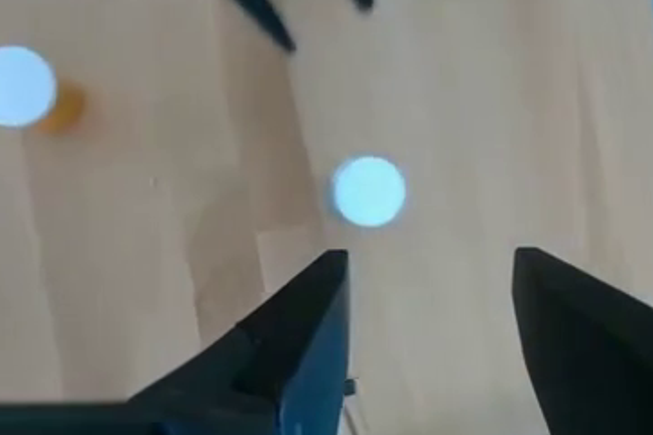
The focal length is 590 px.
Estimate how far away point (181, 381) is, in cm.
6.2
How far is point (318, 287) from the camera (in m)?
0.089
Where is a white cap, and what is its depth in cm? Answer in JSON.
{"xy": [9, 74], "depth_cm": 33.0}
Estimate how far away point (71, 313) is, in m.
0.391
